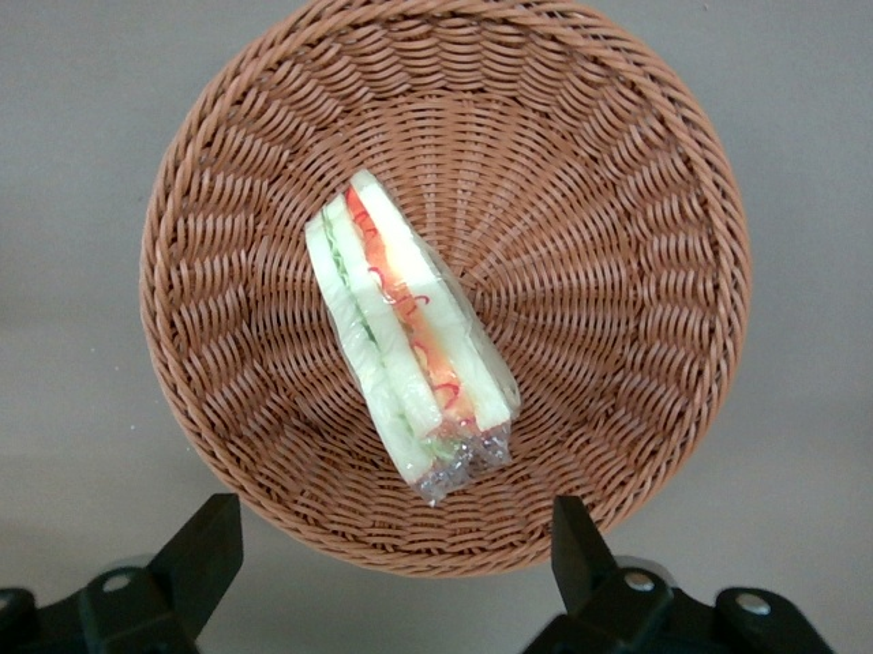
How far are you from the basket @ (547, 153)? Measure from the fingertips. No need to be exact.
It's 0.20 m.

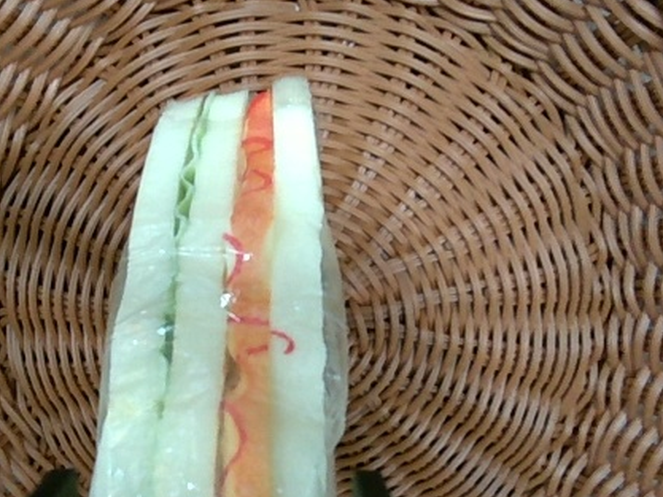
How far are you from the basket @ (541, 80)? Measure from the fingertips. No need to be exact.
It's 0.16 m.

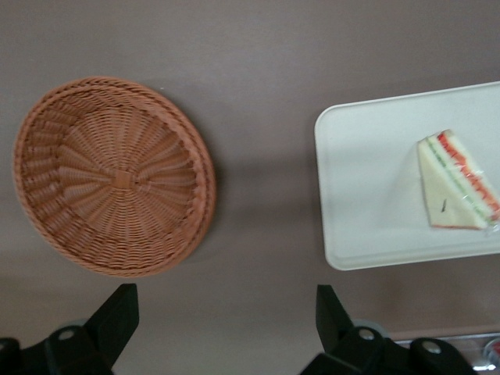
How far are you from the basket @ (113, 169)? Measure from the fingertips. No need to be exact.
It's 0.37 m.

